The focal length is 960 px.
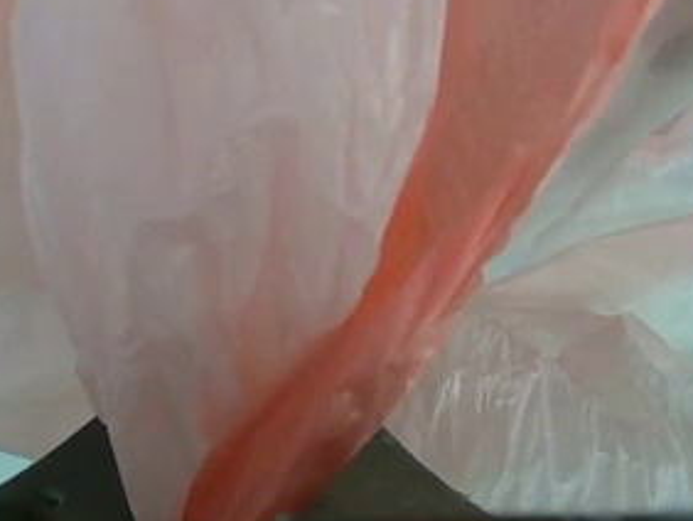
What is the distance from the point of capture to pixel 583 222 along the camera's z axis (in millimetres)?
213

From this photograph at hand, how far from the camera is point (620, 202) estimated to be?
8.39 inches

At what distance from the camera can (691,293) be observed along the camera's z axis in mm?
222

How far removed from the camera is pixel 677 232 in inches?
8.59

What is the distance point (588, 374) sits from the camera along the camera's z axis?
0.22 m

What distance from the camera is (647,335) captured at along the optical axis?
0.22 meters
